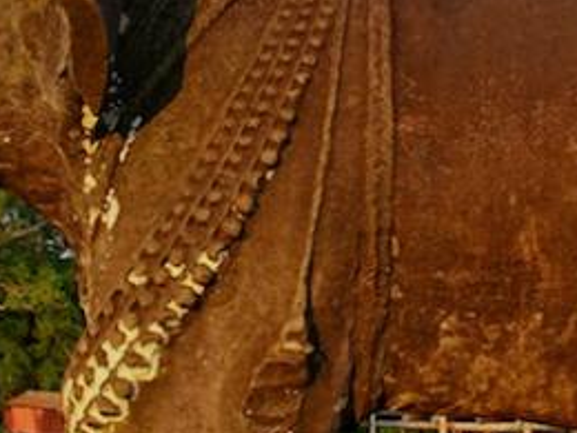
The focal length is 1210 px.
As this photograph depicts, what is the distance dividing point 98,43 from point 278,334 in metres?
0.47

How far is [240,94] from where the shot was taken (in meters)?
1.73

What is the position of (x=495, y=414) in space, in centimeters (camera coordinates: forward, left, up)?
(183, -31, -29)

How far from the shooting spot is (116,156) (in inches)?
70.5

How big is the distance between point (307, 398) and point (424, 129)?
16.2 inches

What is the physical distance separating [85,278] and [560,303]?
0.70 metres

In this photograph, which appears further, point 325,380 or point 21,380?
point 21,380

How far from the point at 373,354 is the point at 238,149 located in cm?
35

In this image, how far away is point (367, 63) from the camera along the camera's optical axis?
1.73 m

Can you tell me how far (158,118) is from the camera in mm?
1773

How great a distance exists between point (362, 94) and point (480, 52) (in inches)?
7.1

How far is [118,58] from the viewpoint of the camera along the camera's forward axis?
5.70 ft

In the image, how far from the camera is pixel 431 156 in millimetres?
1710

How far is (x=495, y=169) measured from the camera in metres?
1.71

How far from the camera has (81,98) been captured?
1767mm

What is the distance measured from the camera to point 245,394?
1.67 metres

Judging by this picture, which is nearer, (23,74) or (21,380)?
(23,74)

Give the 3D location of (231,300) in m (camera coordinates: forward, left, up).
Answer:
(1.69, 0.08, -0.12)

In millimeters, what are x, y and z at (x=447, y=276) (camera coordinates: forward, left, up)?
(1730, -224, -85)

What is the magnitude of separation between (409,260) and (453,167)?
0.48 ft
